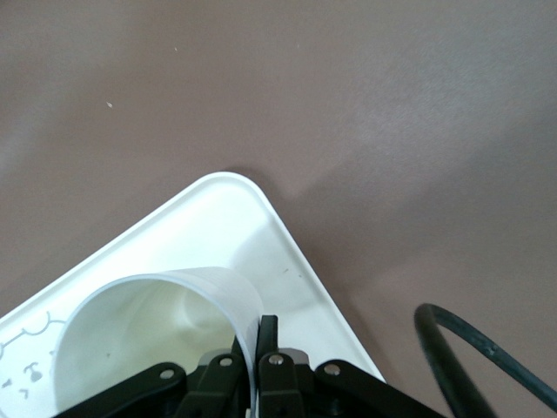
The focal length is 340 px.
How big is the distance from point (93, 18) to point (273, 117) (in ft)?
0.520

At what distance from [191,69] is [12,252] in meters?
0.206

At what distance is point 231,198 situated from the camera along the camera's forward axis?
0.781 feet

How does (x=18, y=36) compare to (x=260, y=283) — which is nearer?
(x=260, y=283)

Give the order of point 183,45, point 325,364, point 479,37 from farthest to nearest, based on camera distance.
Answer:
point 183,45 > point 479,37 > point 325,364

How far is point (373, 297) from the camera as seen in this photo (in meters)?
0.234

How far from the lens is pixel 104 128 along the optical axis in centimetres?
25.4

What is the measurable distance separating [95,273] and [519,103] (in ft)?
1.059

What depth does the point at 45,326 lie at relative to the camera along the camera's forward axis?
26.7cm

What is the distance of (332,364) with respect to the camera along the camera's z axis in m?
0.111

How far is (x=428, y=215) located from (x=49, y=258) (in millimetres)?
288

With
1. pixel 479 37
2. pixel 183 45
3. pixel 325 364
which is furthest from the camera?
pixel 183 45

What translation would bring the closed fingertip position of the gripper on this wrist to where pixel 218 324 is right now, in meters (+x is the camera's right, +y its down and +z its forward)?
(-0.027, 0.009, 0.040)

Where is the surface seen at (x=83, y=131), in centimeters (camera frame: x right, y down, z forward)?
(-15.2, -6.1, 25.7)

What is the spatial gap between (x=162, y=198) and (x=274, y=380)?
7.13 inches

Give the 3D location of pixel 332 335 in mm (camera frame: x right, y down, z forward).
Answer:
(36, 87, 234)

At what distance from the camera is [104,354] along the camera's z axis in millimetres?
146

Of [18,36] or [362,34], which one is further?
[18,36]

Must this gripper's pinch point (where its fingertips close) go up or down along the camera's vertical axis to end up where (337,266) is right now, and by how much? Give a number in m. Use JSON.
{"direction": "up", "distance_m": 0.021}

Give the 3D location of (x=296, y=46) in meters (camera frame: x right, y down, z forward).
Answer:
(0.011, -0.114, 0.233)

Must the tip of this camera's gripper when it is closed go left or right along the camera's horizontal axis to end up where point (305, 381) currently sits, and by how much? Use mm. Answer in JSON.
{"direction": "right", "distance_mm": 19}

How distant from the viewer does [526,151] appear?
21.7cm

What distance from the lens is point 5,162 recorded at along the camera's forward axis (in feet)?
0.874

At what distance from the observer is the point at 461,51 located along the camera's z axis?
8.64 inches

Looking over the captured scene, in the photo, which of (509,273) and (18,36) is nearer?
(509,273)

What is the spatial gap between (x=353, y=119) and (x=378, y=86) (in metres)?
0.027

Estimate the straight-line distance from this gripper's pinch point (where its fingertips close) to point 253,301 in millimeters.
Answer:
21
